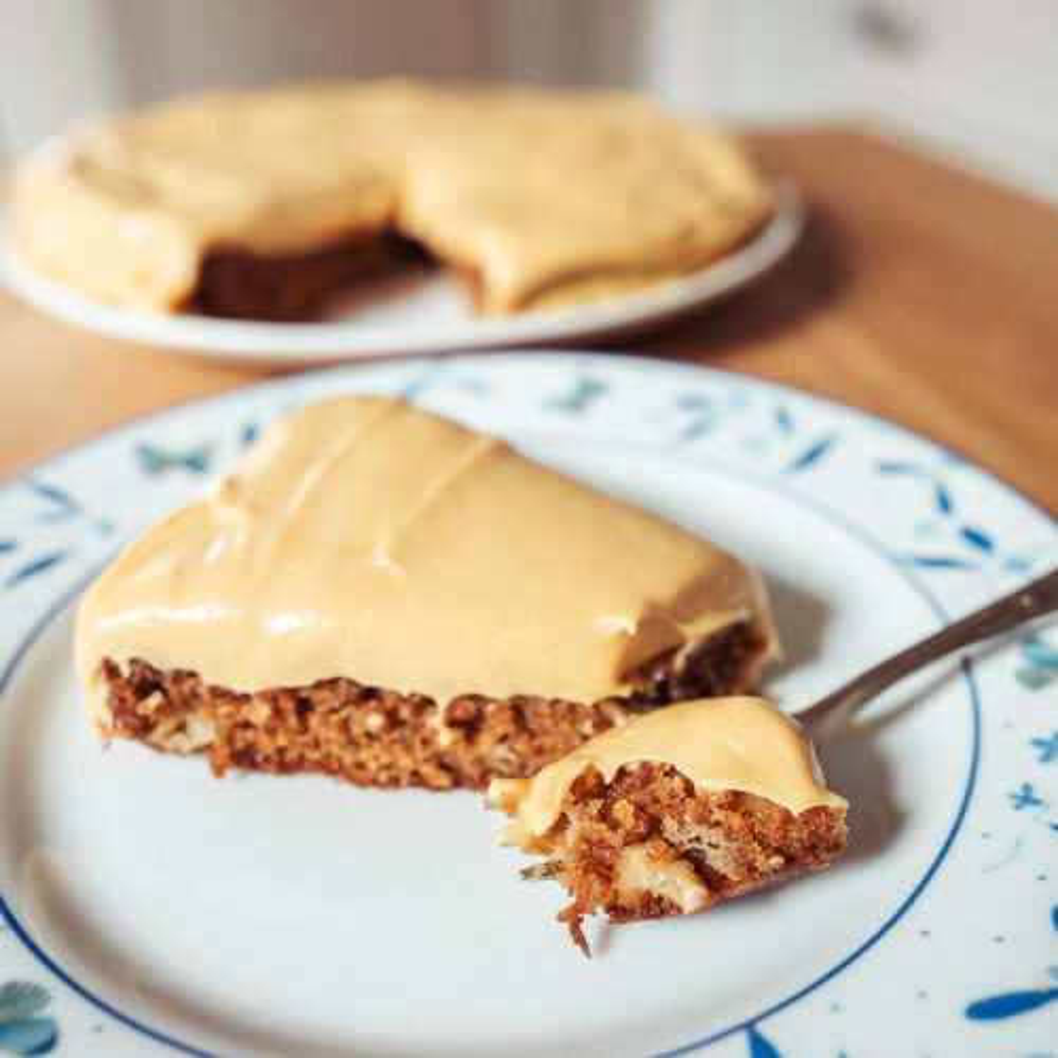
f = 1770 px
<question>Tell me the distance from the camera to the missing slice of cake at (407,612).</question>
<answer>About 29.4 centimetres.</answer>
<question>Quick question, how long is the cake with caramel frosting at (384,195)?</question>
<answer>About 20.2 centimetres.</answer>
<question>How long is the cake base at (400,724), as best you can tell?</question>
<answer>About 10.9 centimetres.</answer>
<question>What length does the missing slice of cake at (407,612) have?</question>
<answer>About 11.5 centimetres.</answer>
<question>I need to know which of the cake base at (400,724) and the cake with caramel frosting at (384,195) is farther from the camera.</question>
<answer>The cake with caramel frosting.</answer>
